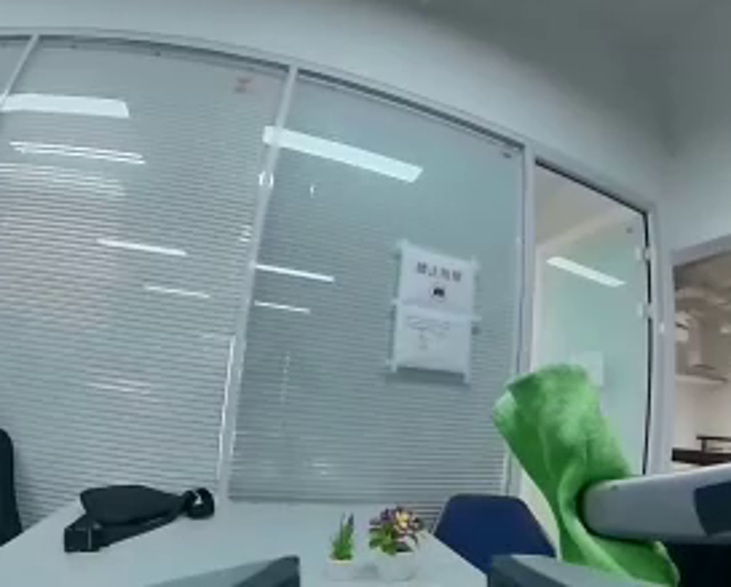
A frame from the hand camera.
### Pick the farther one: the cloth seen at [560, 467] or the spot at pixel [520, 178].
the spot at pixel [520, 178]

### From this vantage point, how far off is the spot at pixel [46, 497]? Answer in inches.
about 39 inches

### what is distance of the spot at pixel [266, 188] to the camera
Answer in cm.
about 144 centimetres

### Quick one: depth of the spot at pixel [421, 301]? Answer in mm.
about 1504 millimetres

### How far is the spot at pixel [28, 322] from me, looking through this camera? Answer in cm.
about 111 centimetres

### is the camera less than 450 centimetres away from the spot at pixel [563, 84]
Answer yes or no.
yes

